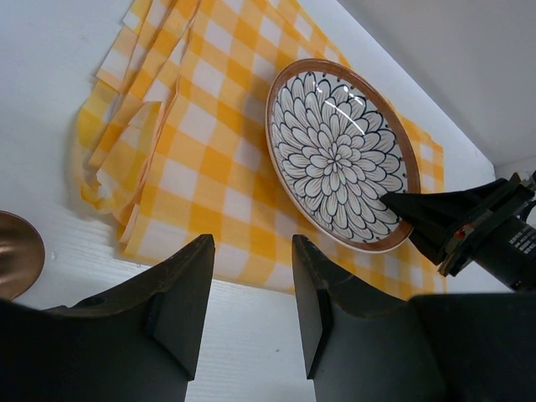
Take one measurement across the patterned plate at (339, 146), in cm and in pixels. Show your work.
Real size ≈ 20.5 cm
Edge pixels: (288, 67), (397, 244)
Apparent size = √((397 - 288)² + (244 - 67)²) = 208 px
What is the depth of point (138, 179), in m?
0.208
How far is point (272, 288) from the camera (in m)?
0.275
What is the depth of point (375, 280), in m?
0.348
